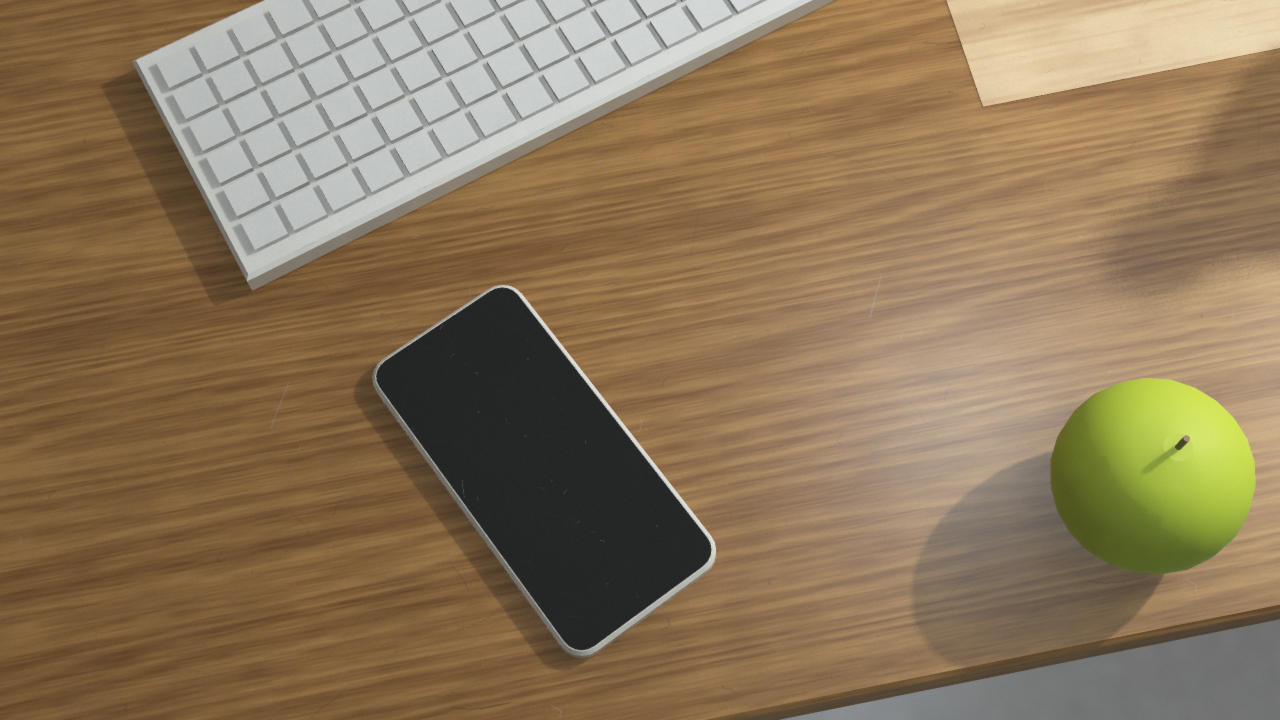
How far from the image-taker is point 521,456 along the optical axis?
0.663 meters

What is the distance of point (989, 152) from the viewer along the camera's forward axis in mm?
723

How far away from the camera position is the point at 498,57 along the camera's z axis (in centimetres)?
72.5

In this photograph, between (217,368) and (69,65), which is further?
(69,65)

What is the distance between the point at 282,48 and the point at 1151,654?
0.851 meters

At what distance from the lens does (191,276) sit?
705 millimetres

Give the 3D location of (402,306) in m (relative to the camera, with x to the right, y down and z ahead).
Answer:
(-0.105, -0.024, 0.698)

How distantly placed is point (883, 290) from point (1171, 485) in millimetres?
161

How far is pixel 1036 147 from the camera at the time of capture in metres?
0.724

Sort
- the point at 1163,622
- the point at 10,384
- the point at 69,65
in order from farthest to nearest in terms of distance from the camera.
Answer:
the point at 69,65 > the point at 10,384 > the point at 1163,622

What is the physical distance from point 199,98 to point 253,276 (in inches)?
3.67

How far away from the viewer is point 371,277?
70.3cm

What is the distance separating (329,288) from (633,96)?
0.543 ft

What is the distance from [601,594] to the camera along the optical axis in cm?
64.0

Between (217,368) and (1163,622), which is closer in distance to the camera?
(1163,622)

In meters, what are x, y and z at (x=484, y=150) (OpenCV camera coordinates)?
(-0.070, -0.095, 0.711)

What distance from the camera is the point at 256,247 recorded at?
0.691m
